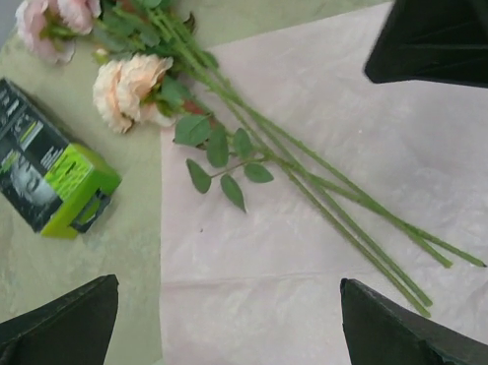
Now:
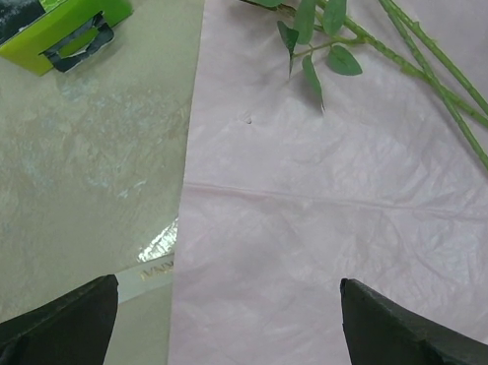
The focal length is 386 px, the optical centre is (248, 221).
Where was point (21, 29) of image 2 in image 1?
[51, 216]
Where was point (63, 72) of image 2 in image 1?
[85, 233]
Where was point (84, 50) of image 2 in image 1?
[94, 215]
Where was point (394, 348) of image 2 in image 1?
on the gripper
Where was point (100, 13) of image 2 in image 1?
[98, 189]
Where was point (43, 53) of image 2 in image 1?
[70, 225]
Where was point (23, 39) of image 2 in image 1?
[55, 221]
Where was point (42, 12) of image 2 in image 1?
[61, 202]
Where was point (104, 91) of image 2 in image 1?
[114, 237]
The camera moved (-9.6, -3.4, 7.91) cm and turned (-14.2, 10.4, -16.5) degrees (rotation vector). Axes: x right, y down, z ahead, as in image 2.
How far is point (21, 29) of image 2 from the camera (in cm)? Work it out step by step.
Same point in image 1: (51, 216)
Lens distortion: small
Corrected for the turn = (51, 216) rotated by (14.2, -10.4, 16.5) degrees = (-35, 33)
Shift in x = -35 - 21 = -56 px
Pixels from centre = -35 - 248 = -283 px
Depth = (focal length · move right - pixels from centre · move ahead) / shift = (386 · (-9.6) - (-283) · 7.91) / (-56) = (-3705.6 - (-2238.53)) / (-56) = -1467.07 / (-56) = 26.2 cm
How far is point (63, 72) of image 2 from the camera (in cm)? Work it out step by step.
Same point in image 1: (85, 233)
Lens distortion: small
Corrected for the turn = (85, 233) rotated by (14.2, -10.4, 16.5) degrees = (5, 68)
Shift in x = 5 - 63 = -58 px
Pixels from centre = 5 - 248 = -243 px
Depth = (focal length · move right - pixels from centre · move ahead) / shift = (386 · (-9.6) - (-243) · 7.91) / (-58) = (-3705.6 - (-1922.13)) / (-58) = -1783.47 / (-58) = 30.7 cm
